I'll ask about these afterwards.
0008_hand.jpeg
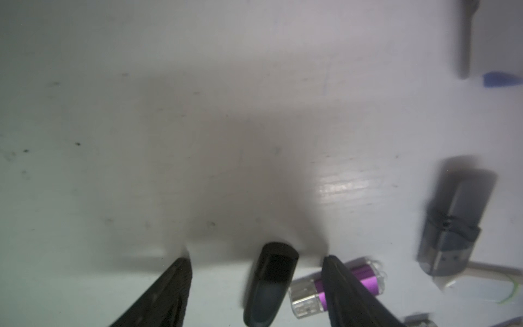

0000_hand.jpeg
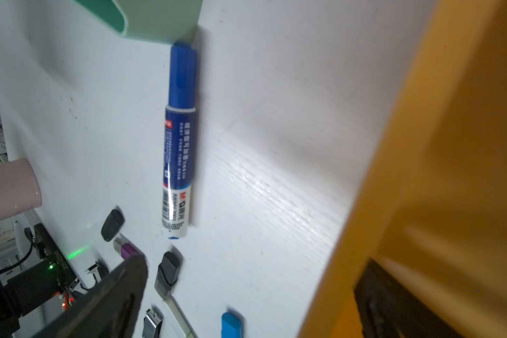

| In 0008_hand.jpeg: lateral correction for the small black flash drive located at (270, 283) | Right 0.5 cm. |
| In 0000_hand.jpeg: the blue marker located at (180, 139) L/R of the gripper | Left. |
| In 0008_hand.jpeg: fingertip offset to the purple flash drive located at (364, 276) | Right 5.4 cm / down 0.3 cm / back 0.4 cm. |
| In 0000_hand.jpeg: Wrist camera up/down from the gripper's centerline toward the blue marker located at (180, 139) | Up. |
